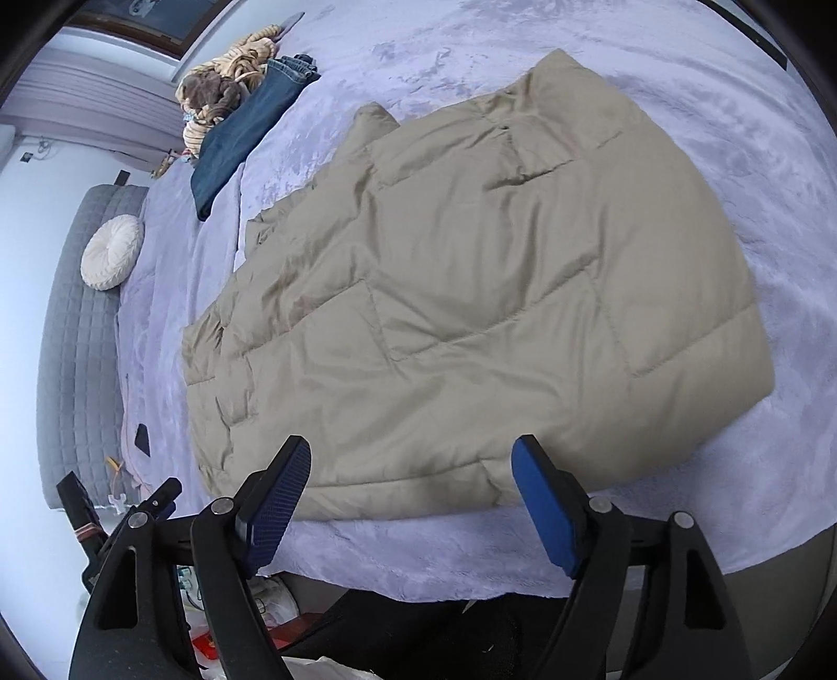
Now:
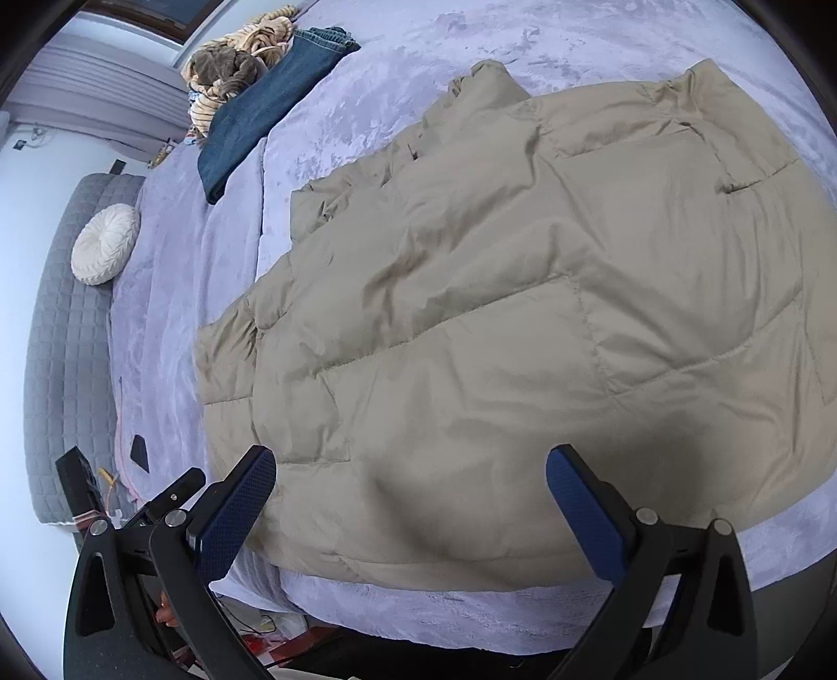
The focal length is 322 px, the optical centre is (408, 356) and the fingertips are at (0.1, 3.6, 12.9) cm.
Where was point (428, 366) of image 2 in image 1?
[290, 346]
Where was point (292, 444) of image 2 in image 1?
[233, 406]
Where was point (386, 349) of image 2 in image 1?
[278, 336]
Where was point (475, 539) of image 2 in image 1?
[318, 467]
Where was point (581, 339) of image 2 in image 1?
[368, 323]
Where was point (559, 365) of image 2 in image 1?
[354, 342]
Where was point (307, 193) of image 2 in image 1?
[256, 223]
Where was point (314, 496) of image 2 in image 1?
[245, 444]
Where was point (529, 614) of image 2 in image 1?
[396, 552]
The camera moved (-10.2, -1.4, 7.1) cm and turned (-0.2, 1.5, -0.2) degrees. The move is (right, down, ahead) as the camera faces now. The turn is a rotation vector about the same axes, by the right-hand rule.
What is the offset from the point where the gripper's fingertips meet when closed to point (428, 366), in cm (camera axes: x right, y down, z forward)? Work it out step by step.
In image 1: (290, 346)
Lens distortion: small
With the camera's turn undone = (290, 346) rotated by (0.2, -1.5, 0.2) degrees = (280, 344)
Shift in x = 280 - 428 = -148 px
Pixels from centre = 280 - 408 = -128 px
Depth = (focal length · move right - pixels from centre · move ahead) / shift = (322 · (-10.2) - (-128) · 7.1) / (-148) = (-3284.4 - (-908.8)) / (-148) = -2375.6 / (-148) = 16.1 cm
Right of the camera = (x - centre x) · depth / focal length = (428 - 408) · 16.1 / 322 = 1.0 cm
Down from the camera = (y - centre y) · depth / focal length = (366 - 356) · 16.1 / 322 = 0.5 cm
From the fingertips = (right, down, depth) - fingertips = (1.0, 0.5, 16.1) - (0.1, 3.6, 12.9) = (0.9, -3.1, 3.2) cm
Between the fingers? no
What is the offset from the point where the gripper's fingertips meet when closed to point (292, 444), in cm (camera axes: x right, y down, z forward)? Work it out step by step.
In image 1: (233, 406)
Lens distortion: too large to triangulate
Estimated depth ≈ 21.5 cm
Right of the camera ≈ -8.4 cm
Down from the camera ≈ 6.3 cm
From the fingertips = (right, down, depth) - fingertips = (-8.4, 6.3, 21.5) - (0.1, 3.6, 12.9) = (-8.5, 2.7, 8.6) cm
Between the fingers? no
